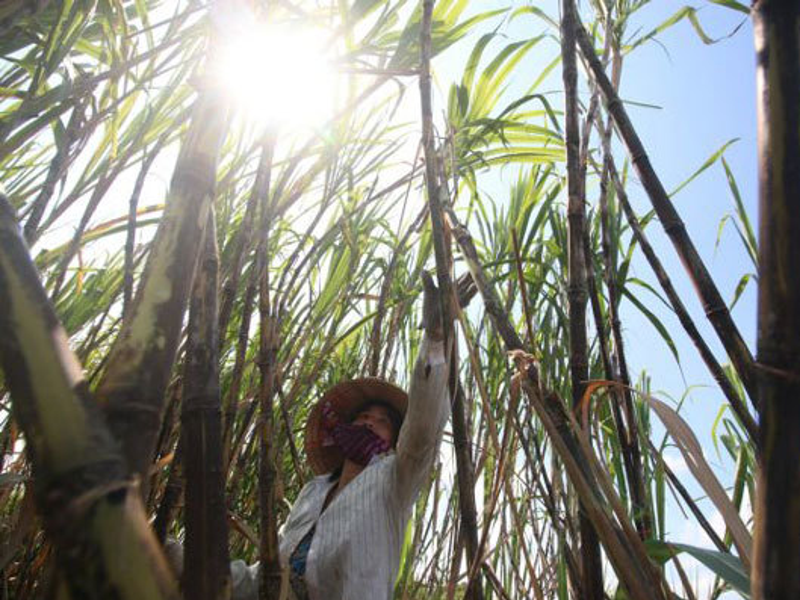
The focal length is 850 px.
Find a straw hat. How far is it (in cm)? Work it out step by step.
Location: (345, 410)
Endpoints: (306, 455), (383, 380)
Apparent span = sqrt((383 - 306)**2 + (455 - 380)**2) = 107 px
Actual span ~ 34.1 cm
Distance from the camera = focal length * actual span / apparent span = 850 * 34.1 / 107 = 270.9 cm
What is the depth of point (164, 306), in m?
0.790
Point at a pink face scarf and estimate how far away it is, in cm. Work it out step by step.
Location: (351, 439)
Endpoints: (322, 416), (380, 454)
Apparent span = sqrt((380 - 322)**2 + (454 - 416)**2) = 69 px
Actual span ~ 20.9 cm
Distance from the camera = focal length * actual span / apparent span = 850 * 20.9 / 69 = 257.5 cm
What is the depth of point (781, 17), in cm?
70.8
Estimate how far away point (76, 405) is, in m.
0.705
